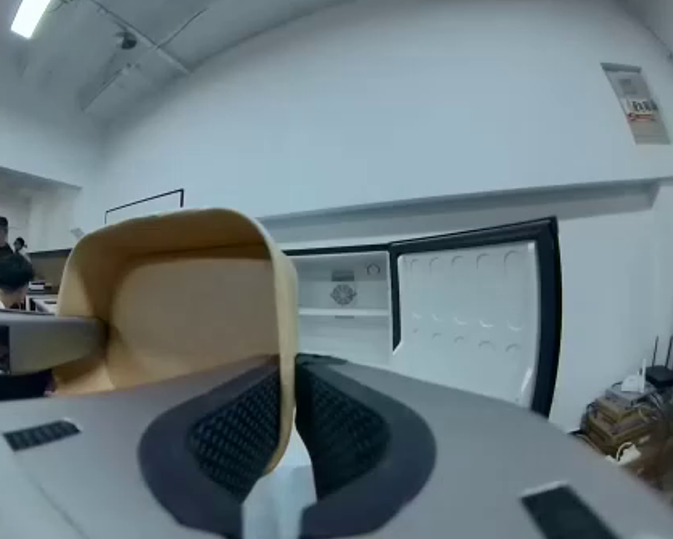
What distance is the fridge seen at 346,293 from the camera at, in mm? Roughly 984 millimeters.
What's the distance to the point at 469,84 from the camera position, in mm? Roughly 1051 millimeters.
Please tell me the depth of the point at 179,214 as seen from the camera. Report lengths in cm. Roughly 11.6 centimeters.
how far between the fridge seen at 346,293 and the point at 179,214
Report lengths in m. Roughly 0.886 meters.
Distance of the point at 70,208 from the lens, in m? Roughly 1.930 meters.
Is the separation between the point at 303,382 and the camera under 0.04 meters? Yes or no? No.
